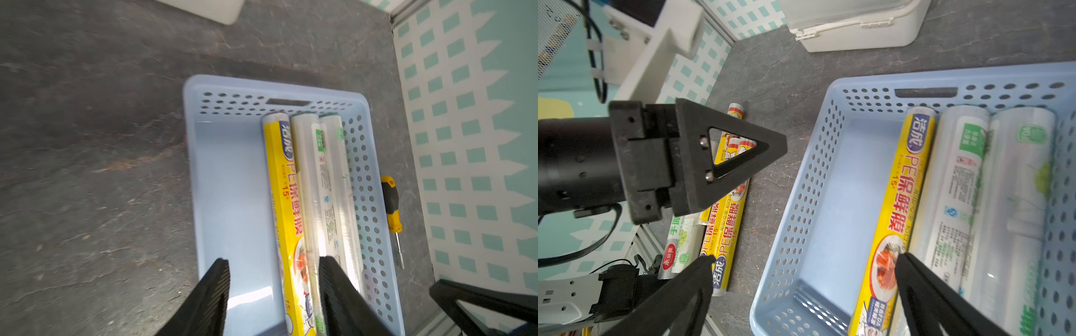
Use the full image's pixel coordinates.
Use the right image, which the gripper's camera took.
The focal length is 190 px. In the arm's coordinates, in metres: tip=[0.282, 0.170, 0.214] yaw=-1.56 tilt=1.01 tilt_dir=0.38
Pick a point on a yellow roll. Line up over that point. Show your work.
Yellow roll: pixel (905, 203)
Where the gripper would land: (875, 266)
Gap right in the picture: about 0.046 m
Gap up in the picture: about 0.064 m
Picture right, in the arm's axes = (cos(yaw), sin(yaw)) = (cos(-1.56), sin(-1.56)) = (0.011, -1.000)
Picture up, in the arm's axes = (-sin(yaw), cos(yaw)) = (1.000, 0.011)
Move = gap right * picture right + gap up * picture up = 0.046 * (0.011, -1.000) + 0.064 * (1.000, 0.011) = (0.065, -0.045) m
New position = tip + move = (0.282, 0.170) + (0.065, -0.045) = (0.347, 0.125) m
Length of the move = sqrt(0.065^2 + (-0.045)^2) = 0.079 m
Lined up before moving (within 0.02 m)? 0.079 >= 0.02, so no
